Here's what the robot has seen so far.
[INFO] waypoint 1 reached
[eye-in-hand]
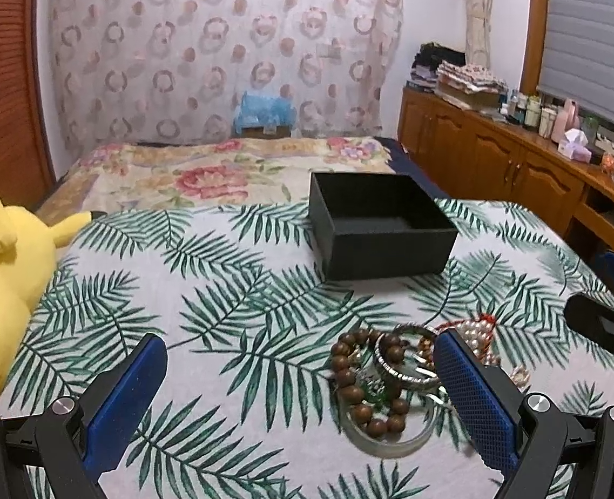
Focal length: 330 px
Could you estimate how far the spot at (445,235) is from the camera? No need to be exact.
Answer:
0.3 m.
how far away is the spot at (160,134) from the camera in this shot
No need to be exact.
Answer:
About 1.9 m from the camera.
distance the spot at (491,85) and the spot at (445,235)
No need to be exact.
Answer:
I get 1.7 m.
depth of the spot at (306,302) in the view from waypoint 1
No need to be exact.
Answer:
That's 0.3 m.
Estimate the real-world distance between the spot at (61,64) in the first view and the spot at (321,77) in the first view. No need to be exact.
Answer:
Roughly 1.7 m.
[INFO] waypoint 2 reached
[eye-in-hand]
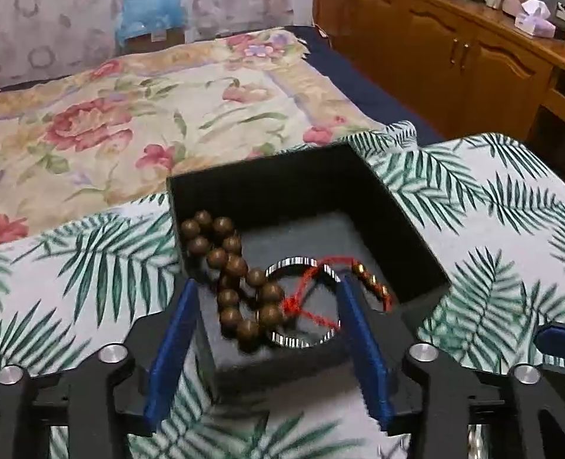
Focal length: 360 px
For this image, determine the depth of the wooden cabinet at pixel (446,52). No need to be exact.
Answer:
It's roughly 1.2 m from the lens.
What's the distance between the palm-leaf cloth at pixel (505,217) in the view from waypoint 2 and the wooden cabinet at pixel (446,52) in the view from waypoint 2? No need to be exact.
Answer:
approx 1.2 m
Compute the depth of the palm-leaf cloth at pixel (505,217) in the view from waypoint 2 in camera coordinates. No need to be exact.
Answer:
0.3 m, roughly.
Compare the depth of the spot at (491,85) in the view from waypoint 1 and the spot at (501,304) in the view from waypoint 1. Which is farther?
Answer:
That's the spot at (491,85) in the view from waypoint 1.
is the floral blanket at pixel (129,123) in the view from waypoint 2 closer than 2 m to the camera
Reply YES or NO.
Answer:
YES
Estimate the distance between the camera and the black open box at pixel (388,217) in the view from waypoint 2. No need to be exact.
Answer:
Maybe 0.2 m.
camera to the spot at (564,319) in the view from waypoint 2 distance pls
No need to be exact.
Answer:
It's about 0.2 m away.
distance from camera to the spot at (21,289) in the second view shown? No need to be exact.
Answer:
Roughly 0.2 m from the viewpoint.
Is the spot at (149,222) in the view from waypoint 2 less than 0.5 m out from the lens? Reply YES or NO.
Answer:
YES
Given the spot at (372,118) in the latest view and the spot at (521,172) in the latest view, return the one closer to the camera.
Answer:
The spot at (521,172) in the latest view is closer.
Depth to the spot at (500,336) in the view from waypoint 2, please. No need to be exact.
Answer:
About 0.2 m from the camera.
